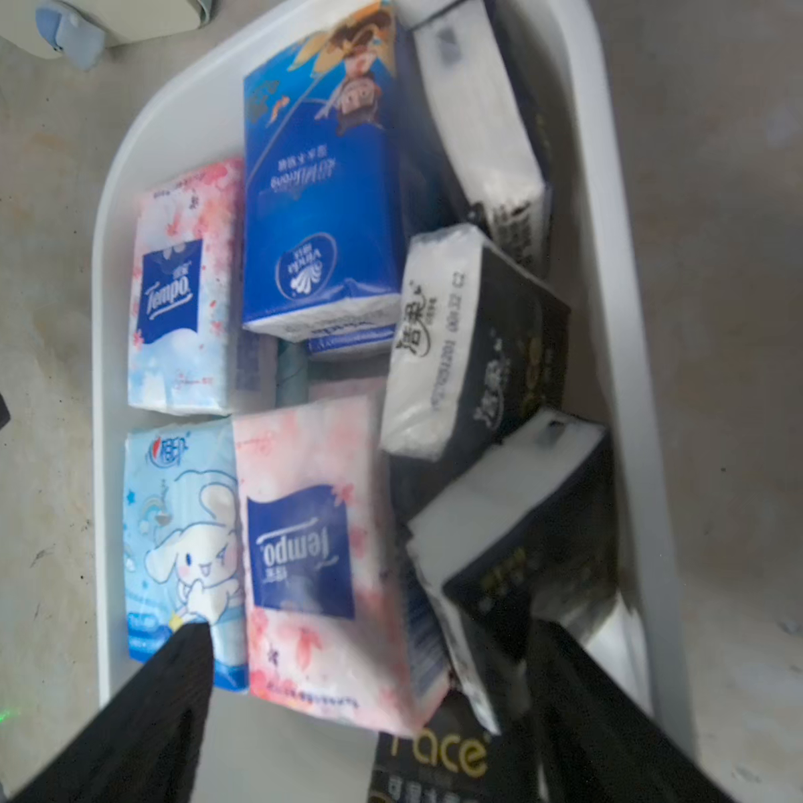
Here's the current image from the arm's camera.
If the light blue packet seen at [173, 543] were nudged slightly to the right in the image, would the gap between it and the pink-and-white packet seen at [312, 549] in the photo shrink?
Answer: yes
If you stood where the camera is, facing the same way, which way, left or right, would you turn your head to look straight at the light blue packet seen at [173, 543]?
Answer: left
